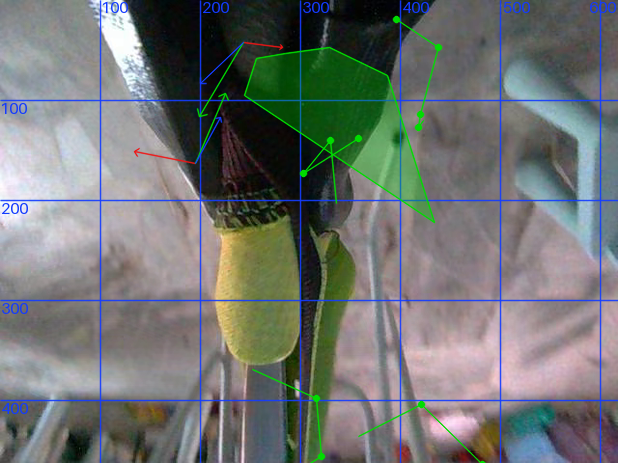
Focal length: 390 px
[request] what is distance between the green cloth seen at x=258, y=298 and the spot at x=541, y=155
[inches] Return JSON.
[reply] {"answer_in": 40.6}
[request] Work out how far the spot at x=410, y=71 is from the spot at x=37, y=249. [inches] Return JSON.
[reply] {"answer_in": 45.1}
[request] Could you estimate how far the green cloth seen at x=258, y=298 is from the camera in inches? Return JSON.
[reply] {"answer_in": 2.8}
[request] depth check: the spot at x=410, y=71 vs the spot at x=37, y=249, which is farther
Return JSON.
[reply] {"answer": "spot at x=37, y=249"}
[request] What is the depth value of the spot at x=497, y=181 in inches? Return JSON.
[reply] {"answer_in": 38.0}
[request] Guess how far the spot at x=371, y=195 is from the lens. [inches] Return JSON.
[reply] {"answer_in": 39.2}
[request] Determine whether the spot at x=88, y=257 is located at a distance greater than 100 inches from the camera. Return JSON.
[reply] {"answer": false}
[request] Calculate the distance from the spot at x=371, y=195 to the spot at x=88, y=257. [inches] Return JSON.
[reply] {"answer_in": 34.1}
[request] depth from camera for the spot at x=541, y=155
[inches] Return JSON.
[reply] {"answer_in": 36.1}
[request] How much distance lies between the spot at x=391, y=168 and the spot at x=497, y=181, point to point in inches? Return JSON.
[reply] {"answer_in": 11.5}
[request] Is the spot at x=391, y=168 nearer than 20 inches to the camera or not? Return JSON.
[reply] {"answer": false}
